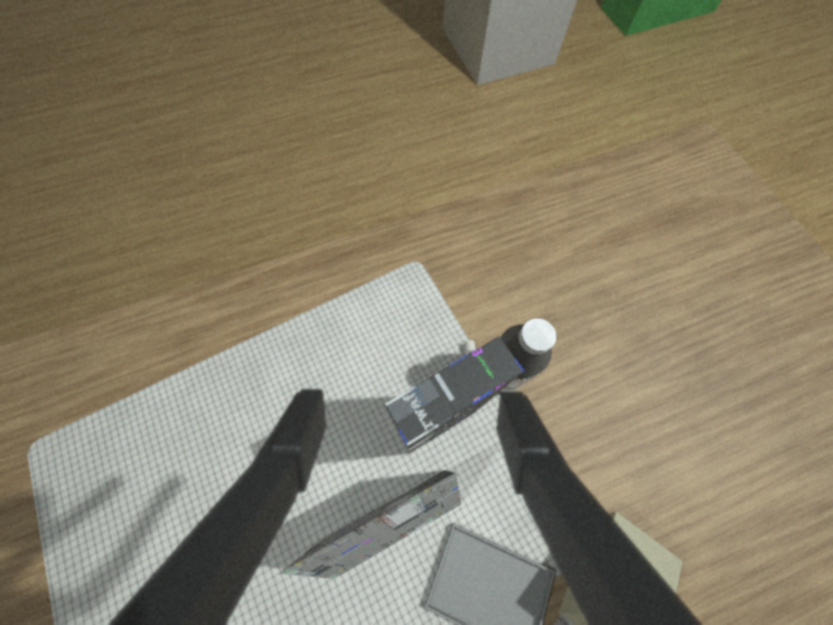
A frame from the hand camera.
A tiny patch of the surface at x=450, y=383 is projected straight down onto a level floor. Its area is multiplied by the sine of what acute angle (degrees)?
90 degrees

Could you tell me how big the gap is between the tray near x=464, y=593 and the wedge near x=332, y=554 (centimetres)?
1.2 cm

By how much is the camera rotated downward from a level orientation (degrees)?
68 degrees

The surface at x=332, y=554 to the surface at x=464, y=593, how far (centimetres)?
17.1 cm

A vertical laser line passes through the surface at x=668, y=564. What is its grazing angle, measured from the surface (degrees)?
73 degrees

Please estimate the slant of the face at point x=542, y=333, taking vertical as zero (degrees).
90 degrees

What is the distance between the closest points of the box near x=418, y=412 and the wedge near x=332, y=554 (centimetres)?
3.4 cm

